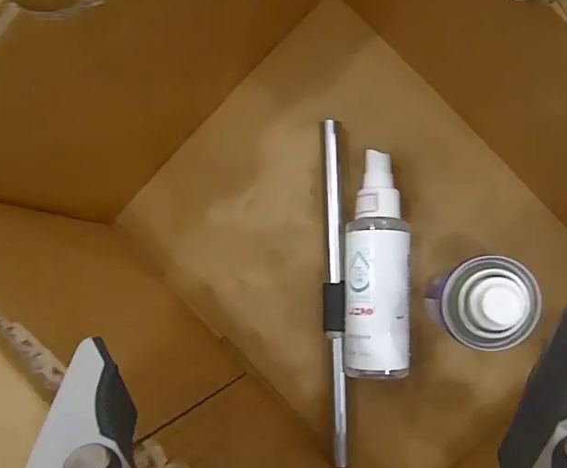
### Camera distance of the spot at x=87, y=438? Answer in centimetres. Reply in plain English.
The range from the camera to the spot at x=87, y=438 is 9.3 cm.

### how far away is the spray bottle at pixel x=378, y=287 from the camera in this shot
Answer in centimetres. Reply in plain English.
Along the camera's viewing axis, the spray bottle at pixel x=378, y=287 is 26.1 cm out.

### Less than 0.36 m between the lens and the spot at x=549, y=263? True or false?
True

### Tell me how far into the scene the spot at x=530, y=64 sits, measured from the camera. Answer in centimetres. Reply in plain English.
The z-distance from the camera to the spot at x=530, y=64 is 18.9 cm.

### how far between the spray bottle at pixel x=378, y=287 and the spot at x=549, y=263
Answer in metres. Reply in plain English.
Between the spray bottle at pixel x=378, y=287 and the spot at x=549, y=263, the distance is 0.119 m.

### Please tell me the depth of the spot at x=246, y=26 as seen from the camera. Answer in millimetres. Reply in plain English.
The spot at x=246, y=26 lies at roughly 290 mm from the camera.

